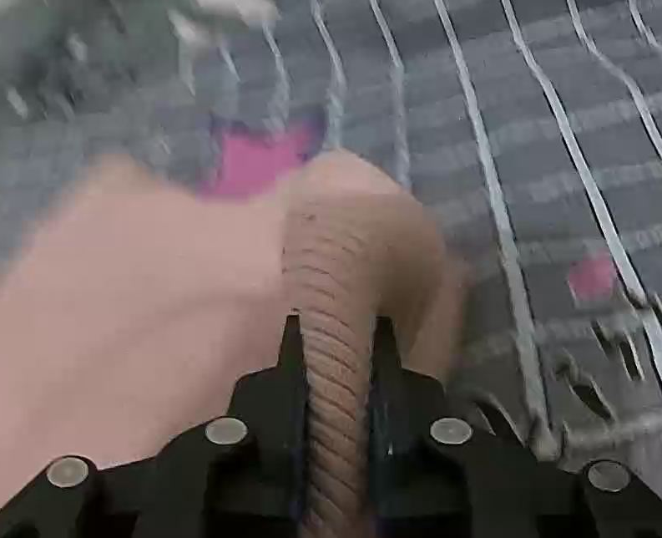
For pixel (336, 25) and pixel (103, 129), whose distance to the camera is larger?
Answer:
Pixel (103, 129).
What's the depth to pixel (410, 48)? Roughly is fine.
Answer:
Approximately 32 centimetres.
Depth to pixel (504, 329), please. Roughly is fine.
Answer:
Approximately 16 centimetres.
